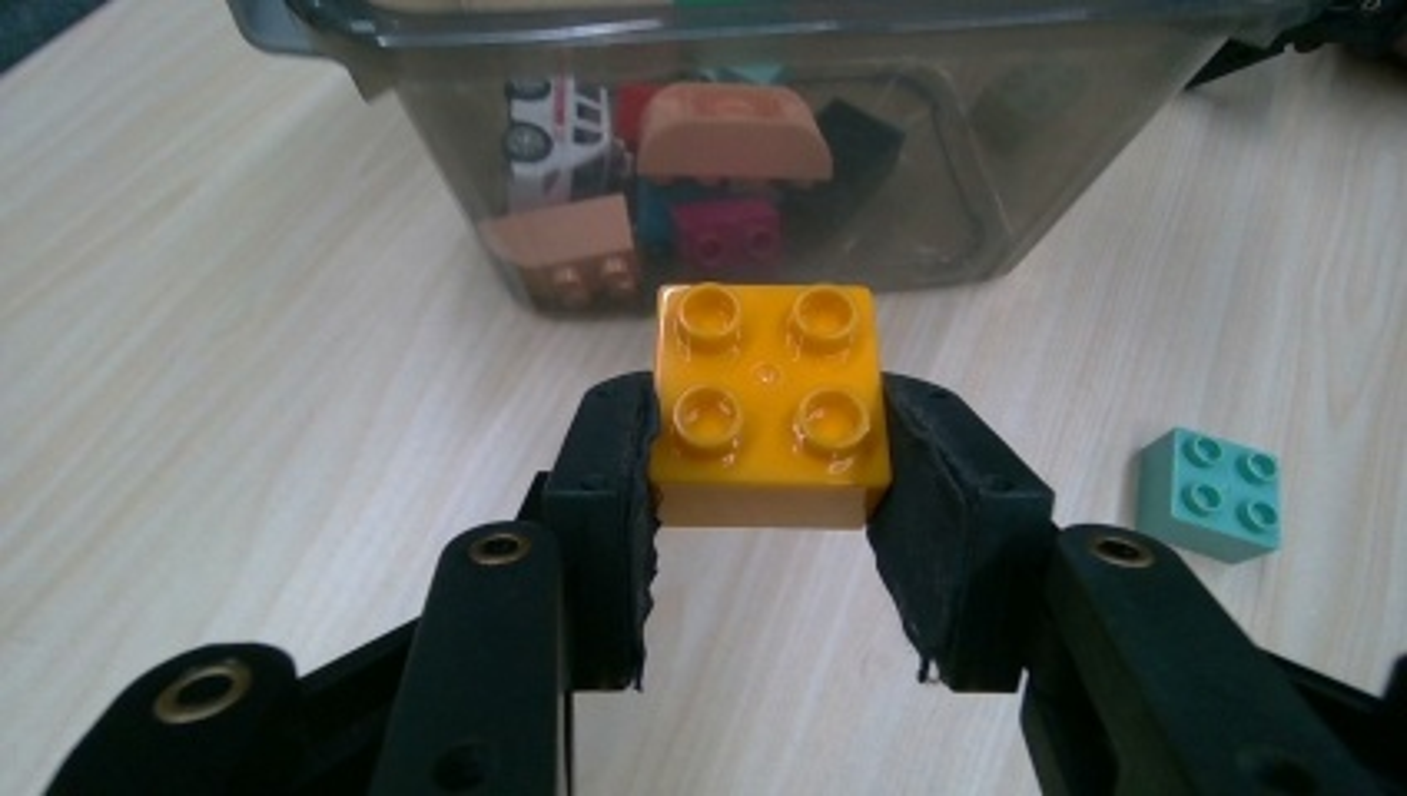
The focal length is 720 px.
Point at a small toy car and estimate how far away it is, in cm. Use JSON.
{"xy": [555, 117], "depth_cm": 16.4}
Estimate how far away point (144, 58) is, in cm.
31.6
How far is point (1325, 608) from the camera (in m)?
0.222
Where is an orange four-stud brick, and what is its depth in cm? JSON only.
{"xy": [764, 402], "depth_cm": 10.0}
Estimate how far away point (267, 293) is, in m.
0.263
